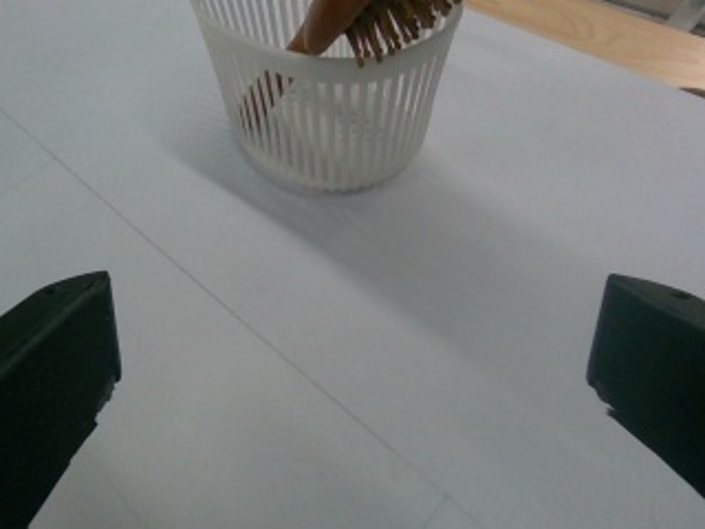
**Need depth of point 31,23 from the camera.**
Measured from the camera, point 31,23 is 15.0 in away.

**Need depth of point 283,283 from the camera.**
Measured from the camera, point 283,283 is 9.9 in away.

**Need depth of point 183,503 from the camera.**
Measured from the camera, point 183,503 is 7.7 in away.

